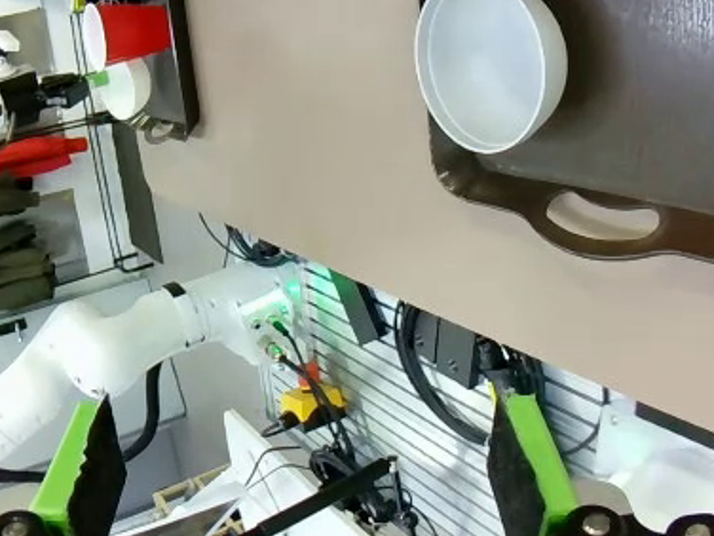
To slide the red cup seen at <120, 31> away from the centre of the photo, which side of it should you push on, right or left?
Right
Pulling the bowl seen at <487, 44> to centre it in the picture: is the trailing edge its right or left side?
Right
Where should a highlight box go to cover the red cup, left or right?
Left
